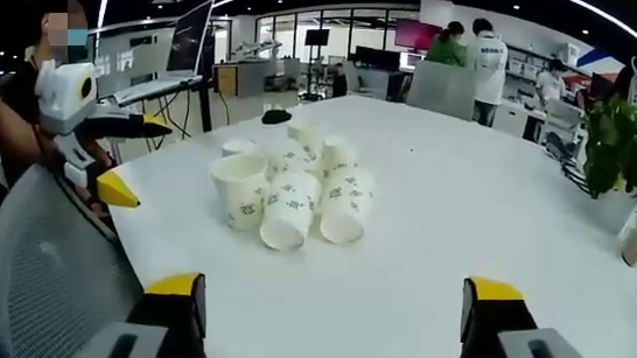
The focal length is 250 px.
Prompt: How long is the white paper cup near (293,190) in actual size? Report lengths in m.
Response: I'd guess 0.100 m.

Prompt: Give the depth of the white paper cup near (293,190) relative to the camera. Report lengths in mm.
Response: 292 mm.

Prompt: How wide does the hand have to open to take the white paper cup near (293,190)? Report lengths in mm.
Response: Approximately 58 mm.

